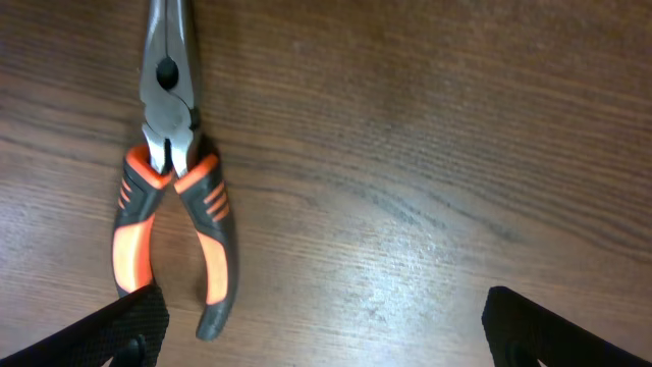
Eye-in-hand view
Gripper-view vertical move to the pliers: up
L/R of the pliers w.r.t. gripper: left
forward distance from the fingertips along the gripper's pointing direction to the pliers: 4 centimeters
